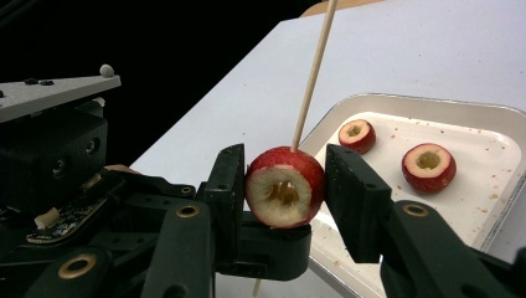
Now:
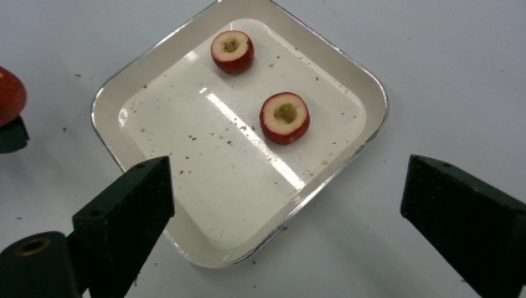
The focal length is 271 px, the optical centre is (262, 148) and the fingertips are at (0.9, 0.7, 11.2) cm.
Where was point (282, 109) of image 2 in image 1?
[422, 160]
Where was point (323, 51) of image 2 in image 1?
[436, 109]
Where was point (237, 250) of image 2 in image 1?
out of view
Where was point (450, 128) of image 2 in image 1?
out of view
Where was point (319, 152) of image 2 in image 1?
[481, 188]
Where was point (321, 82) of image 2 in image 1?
[448, 133]
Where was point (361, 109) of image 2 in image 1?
[506, 139]
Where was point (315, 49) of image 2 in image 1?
[427, 111]
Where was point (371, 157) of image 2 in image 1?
out of view
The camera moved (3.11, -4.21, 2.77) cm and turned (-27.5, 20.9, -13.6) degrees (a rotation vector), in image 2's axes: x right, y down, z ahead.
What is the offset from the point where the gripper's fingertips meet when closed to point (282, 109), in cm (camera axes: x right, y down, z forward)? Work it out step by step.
In image 1: (422, 160)
Lens distortion: small
With the camera's turn undone = (422, 160) rotated by (27.5, -20.9, 13.6) degrees = (322, 55)
Disparity in y = 55 − 109 = -54 px
Pixels from centre = 55 − 148 = -93 px
Depth = (focal length × move down − pixels from centre × move ahead) / disparity = (271 × (-4.21) − (-93) × 2.77) / (-54) = (-1140.91 − (-257.61)) / (-54) = -883.3 / (-54) = 16.4 cm
Right of the camera = (x − centre x) × depth / focal length = (282 − 262) × 16.4 / 271 = 1.2 cm
Down from the camera = (y − centre y) × depth / focal length = (109 − 148) × 16.4 / 271 = -2.4 cm
From the fingertips = (right, down, depth) − fingertips = (1.2, -2.4, 16.4) − (0.9, 0.7, 11.2) = (0.3, -3.1, 5.2) cm
If I closed now, would that point be between the fingertips? no
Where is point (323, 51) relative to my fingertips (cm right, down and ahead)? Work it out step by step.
In image 1: (436, 109)
Lens distortion: small
With the camera's turn undone = (436, 109) rotated by (27.5, -20.9, 13.6) degrees = (353, 8)
Disparity in y = 8 − 51 = -43 px
Pixels from centre = 8 − 148 = -140 px
Depth = (focal length × move down − pixels from centre × move ahead) / disparity = (271 × (-4.21) − (-140) × 2.77) / (-43) = (-1140.91 − (-387.8)) / (-43) = -753.11 / (-43) = 17.5 cm
Right of the camera = (x − centre x) × depth / focal length = (323 − 262) × 17.5 / 271 = 3.9 cm
Down from the camera = (y − centre y) × depth / focal length = (51 − 148) × 17.5 / 271 = -6.3 cm
From the fingertips = (right, down, depth) − fingertips = (3.9, -6.3, 17.5) − (0.9, 0.7, 11.2) = (3.0, -7.0, 6.3) cm
If I closed now, would that point be between the fingertips? no
